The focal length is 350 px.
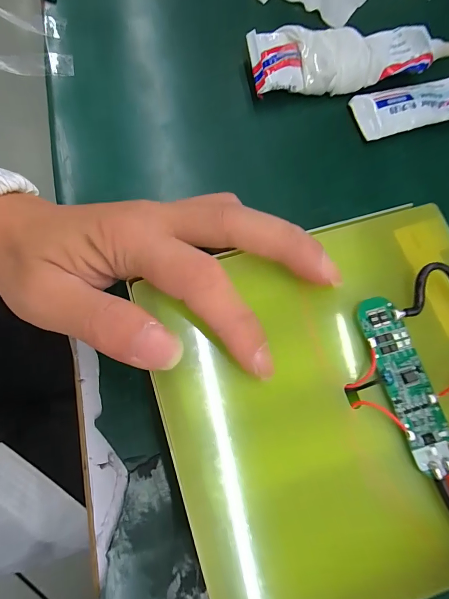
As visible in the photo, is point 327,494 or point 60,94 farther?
point 60,94

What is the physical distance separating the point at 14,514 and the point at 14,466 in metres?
0.04

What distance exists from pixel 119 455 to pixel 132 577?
2.22 inches

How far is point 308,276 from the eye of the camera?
0.475ft

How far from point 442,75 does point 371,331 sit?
9.61 inches

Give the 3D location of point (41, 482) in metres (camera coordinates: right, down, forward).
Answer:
(-0.177, 0.173, 0.316)

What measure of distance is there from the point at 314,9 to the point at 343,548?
0.35 meters

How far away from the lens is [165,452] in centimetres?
19.6

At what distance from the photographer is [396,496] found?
0.14 meters

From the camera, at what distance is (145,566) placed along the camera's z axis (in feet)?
0.59

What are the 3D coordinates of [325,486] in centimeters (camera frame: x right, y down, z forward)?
(3.6, 7.0, 14.2)

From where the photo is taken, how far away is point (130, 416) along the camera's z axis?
0.20 m

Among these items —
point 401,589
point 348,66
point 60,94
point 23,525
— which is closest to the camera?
point 401,589

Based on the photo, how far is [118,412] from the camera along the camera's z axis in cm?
19.5

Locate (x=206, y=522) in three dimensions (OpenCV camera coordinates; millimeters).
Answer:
(-8, 79, 128)

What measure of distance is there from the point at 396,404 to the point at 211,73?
243 mm

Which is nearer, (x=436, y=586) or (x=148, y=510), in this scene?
(x=436, y=586)

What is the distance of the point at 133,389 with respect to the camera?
0.648ft

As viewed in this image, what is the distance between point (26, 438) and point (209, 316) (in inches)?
14.18

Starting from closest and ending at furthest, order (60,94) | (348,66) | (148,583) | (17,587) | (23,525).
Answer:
1. (148,583)
2. (60,94)
3. (348,66)
4. (23,525)
5. (17,587)

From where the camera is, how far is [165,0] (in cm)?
25.3

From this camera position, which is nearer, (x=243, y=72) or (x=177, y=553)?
(x=177, y=553)

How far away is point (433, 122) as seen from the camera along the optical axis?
10.47 inches
